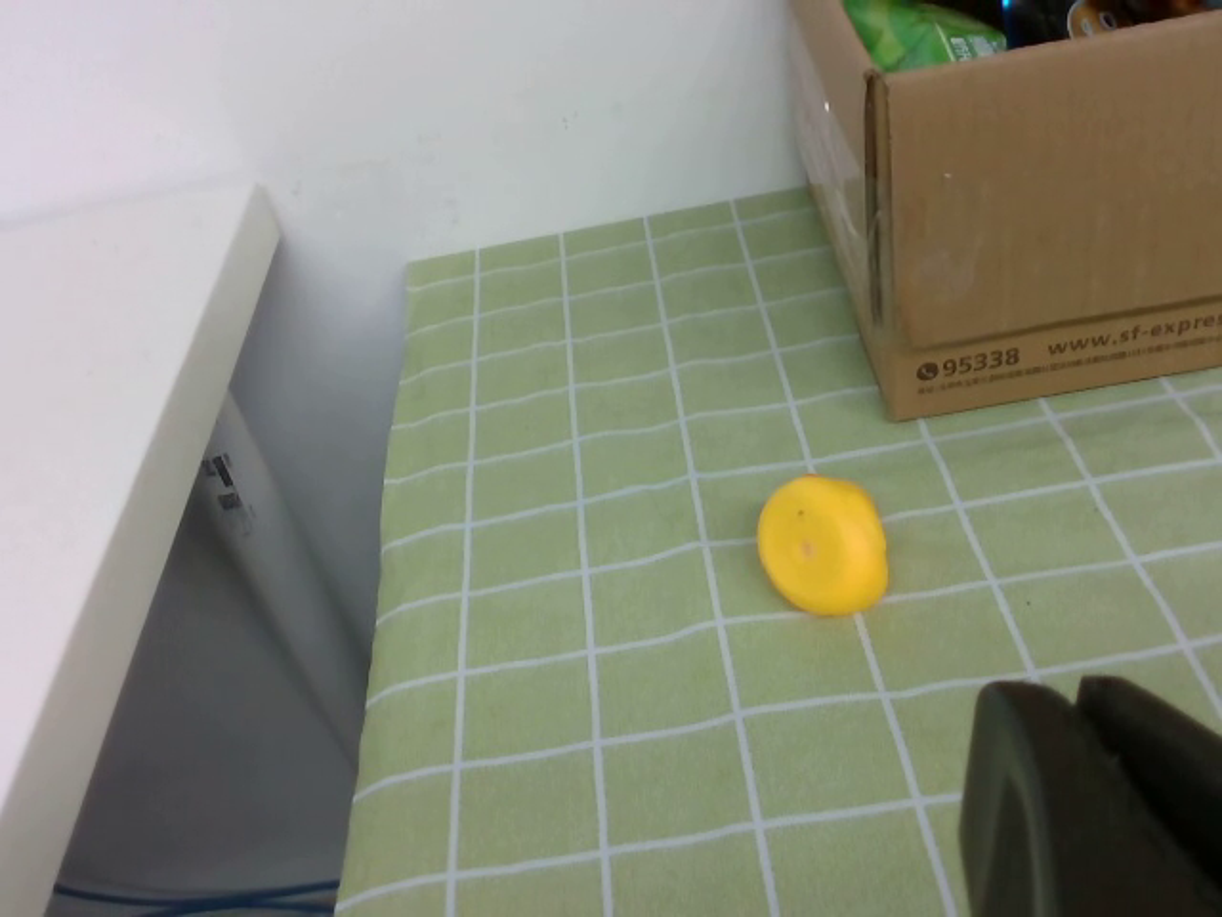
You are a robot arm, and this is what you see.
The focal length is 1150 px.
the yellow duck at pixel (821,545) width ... 4.8 centimetres
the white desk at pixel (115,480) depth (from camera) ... 47.2 centimetres
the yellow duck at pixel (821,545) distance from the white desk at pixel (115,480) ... 28.4 centimetres
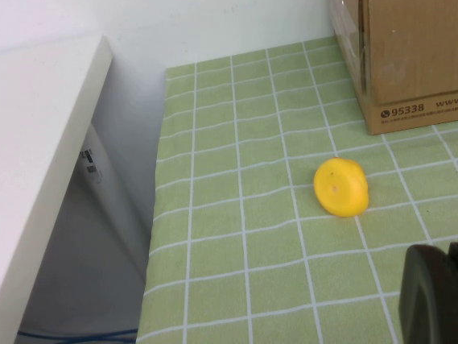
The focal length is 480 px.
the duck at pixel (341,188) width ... 4.8 centimetres
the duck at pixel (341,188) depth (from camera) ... 40.9 centimetres
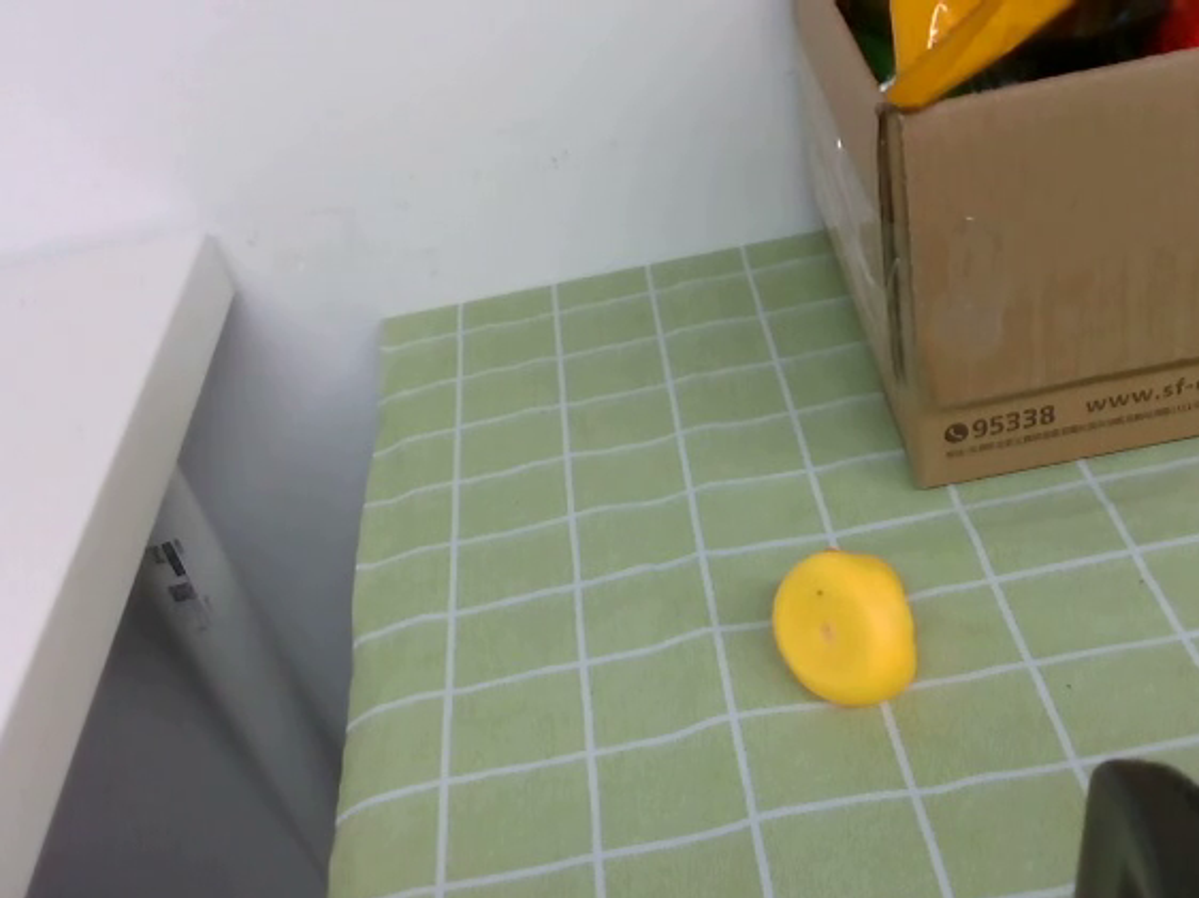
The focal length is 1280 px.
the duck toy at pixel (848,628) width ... 4.8 centimetres
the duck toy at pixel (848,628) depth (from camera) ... 41.1 centimetres
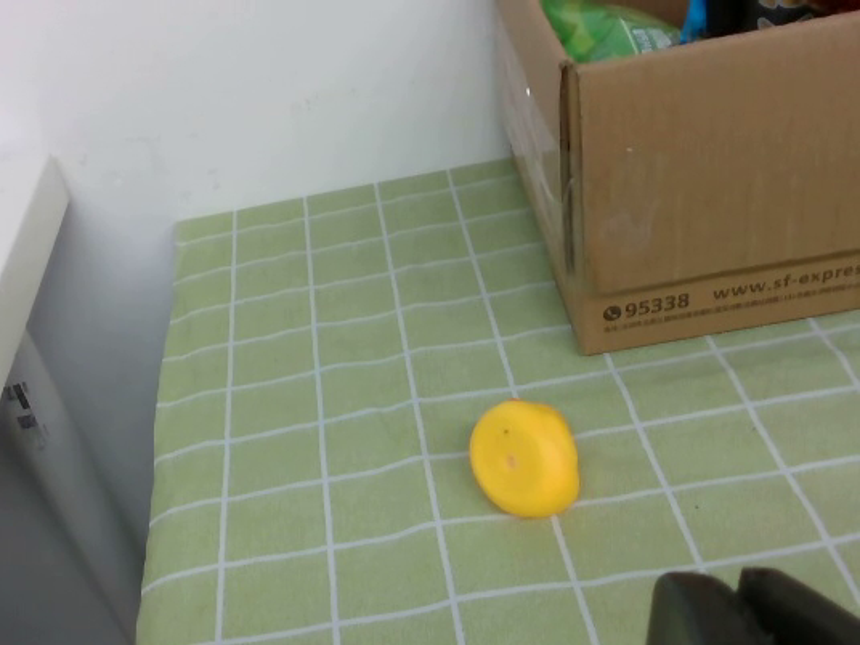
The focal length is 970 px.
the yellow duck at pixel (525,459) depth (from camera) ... 41.0 centimetres
